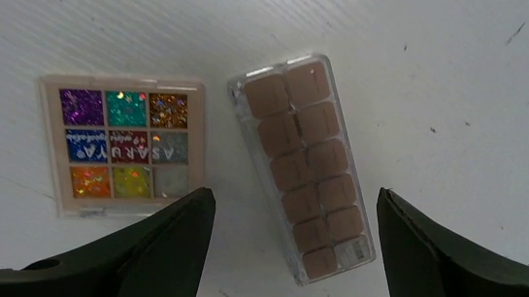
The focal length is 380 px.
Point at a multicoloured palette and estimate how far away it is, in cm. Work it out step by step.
Pixel: (126, 136)
Endpoints: (50, 145), (203, 145)
Size in the image = 203 − 50 = 153 px
Physical size ≈ 7.1 cm
Distance = focal length × physical size / size in the image = 380 × 7.1 / 153 = 17.6 cm
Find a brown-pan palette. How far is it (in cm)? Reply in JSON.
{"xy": [287, 109], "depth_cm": 18.8}
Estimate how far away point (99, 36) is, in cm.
17.0
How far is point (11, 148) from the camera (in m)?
0.18
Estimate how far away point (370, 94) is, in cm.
20.5
